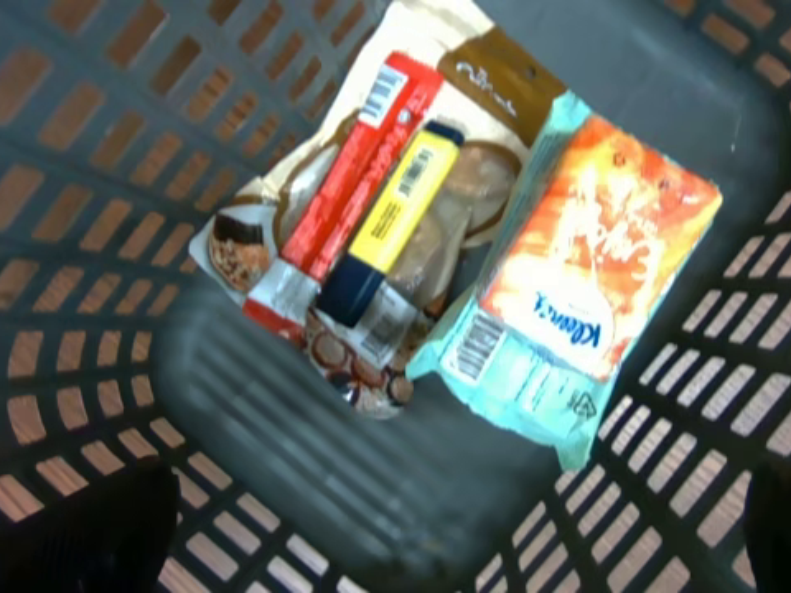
A person facing the same way as the camera: which side of the barcode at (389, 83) is the packet at (612, 213) on for them, left or right?
Right.
If I want to set a napkin beside the packet at (612, 213) on the side facing the barcode, which side of the packet at (612, 213) is that in the image, left or right?
Left.
A rangefinder aimed at the packet at (612, 213) accidentally measured the barcode instead. Is the resulting reading for the packet at (612, 213) too low or too high?
Too high.
If a depth image from this camera shows near things brighter, would the barcode appear brighter than the packet at (612, 213)?
No.
Which of the packet at (612, 213) or the barcode sits with a smaller gap to the image's lower border?
The packet.
